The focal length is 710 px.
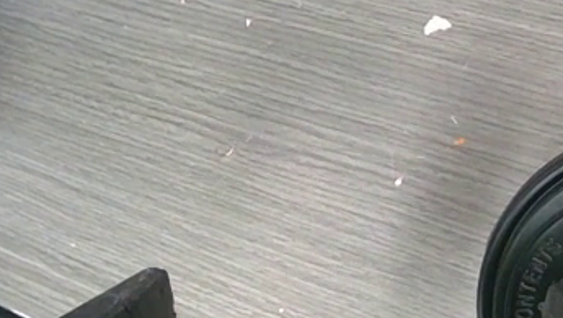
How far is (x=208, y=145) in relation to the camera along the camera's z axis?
0.32 meters

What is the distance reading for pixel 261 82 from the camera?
309 millimetres

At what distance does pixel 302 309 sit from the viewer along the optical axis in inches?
11.89

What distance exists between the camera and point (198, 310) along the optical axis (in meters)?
0.33

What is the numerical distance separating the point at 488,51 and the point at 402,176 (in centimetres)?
5.9

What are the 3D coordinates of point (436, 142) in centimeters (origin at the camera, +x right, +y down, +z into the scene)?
(6.1, -0.6, 27.4)

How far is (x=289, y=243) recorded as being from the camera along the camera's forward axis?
0.30 meters

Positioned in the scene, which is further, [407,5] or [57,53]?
[57,53]

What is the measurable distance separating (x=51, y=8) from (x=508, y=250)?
26.9cm

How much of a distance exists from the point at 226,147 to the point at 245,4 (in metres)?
0.06

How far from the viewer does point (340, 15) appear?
292 mm

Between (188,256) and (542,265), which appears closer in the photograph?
(542,265)

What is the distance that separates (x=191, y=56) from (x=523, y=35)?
14.5 centimetres

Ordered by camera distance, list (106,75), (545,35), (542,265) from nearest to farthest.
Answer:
(542,265)
(545,35)
(106,75)

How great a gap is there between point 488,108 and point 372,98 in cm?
4.7

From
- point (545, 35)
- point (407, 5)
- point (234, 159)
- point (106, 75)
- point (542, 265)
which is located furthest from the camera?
point (106, 75)

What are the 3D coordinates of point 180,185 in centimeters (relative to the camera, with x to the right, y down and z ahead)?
(-4.5, 1.2, 32.8)

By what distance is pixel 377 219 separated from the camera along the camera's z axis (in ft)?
0.94

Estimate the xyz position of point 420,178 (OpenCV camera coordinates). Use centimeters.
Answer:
(5.6, 0.8, 27.7)

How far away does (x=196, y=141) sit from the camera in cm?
32.4

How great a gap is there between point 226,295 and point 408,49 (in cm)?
13.5

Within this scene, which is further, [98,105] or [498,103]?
[98,105]

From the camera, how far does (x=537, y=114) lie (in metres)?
0.26
